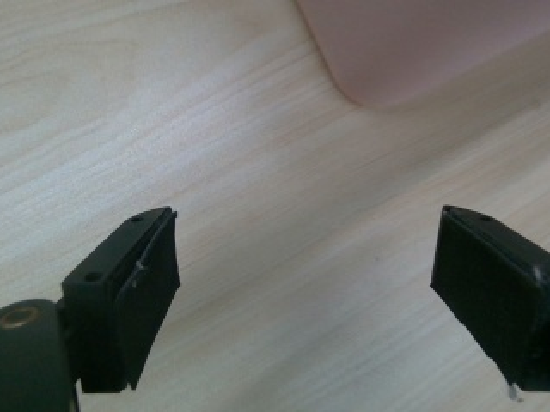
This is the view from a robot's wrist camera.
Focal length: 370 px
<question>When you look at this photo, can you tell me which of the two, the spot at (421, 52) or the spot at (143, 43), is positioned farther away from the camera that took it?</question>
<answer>The spot at (421, 52).</answer>
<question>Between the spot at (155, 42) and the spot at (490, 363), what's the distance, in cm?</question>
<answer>Roughly 21.7 cm.</answer>
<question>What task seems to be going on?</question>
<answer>Unclear; perhaps approaching something on a wooden surface.</answer>
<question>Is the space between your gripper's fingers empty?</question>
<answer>Yes, it's empty.</answer>
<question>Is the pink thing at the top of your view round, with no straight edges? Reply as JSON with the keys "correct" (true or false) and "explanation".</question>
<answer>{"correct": false, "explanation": "The pink thing isn't round; it has straight edges that meet at a rounded corner."}</answer>
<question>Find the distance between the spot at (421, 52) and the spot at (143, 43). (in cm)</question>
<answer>Roughly 12.8 cm.</answer>
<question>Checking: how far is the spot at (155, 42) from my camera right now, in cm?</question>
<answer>Roughly 15.1 cm.</answer>
